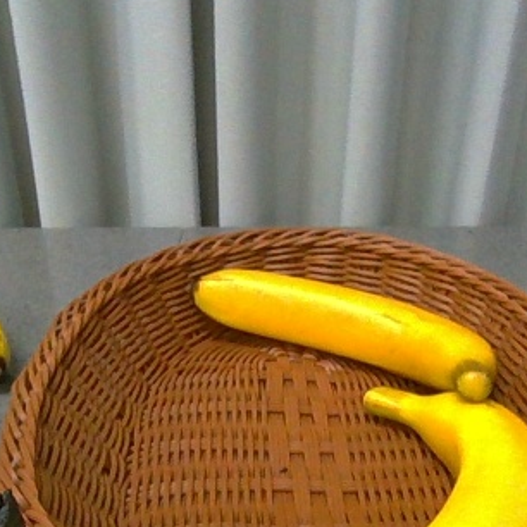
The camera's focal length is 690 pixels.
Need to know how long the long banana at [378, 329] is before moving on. My estimate is 0.175 meters.
